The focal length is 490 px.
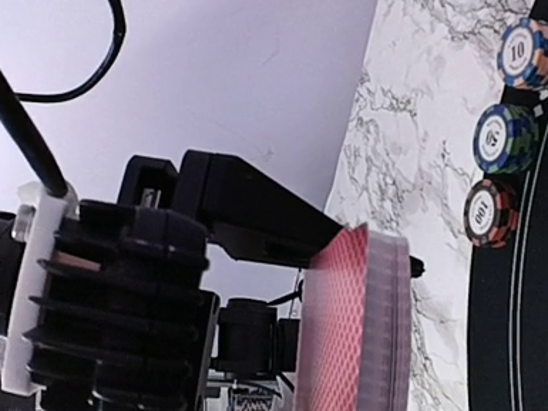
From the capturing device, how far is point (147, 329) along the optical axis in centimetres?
6.3

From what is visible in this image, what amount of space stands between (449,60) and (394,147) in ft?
0.369

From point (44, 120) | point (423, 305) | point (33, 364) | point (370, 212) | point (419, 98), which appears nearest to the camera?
point (33, 364)

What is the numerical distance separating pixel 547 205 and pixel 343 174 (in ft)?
1.229

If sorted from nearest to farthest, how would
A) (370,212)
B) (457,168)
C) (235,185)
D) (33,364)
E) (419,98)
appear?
1. (33,364)
2. (235,185)
3. (457,168)
4. (419,98)
5. (370,212)

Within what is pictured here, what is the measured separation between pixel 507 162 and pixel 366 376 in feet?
0.598

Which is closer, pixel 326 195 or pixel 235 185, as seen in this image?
pixel 235 185

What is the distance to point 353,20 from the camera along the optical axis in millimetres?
590

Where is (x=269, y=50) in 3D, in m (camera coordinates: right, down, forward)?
(-0.008, -0.198, 0.607)

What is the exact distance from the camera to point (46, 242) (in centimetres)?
7.6

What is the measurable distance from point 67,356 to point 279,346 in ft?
1.561

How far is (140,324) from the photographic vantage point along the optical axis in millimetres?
63

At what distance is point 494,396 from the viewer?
25.0cm

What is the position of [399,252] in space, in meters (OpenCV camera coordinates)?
(0.030, 0.011, 0.116)

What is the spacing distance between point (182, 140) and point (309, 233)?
541 millimetres

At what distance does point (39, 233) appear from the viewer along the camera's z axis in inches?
3.01

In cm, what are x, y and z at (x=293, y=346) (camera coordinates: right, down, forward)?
(2.0, 15.3, 51.8)

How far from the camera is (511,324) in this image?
246 mm

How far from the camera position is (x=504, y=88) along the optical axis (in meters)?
0.276

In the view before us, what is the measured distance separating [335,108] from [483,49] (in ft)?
1.148

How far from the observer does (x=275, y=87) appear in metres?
0.633

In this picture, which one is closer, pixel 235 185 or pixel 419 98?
pixel 235 185

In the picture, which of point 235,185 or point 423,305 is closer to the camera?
point 235,185
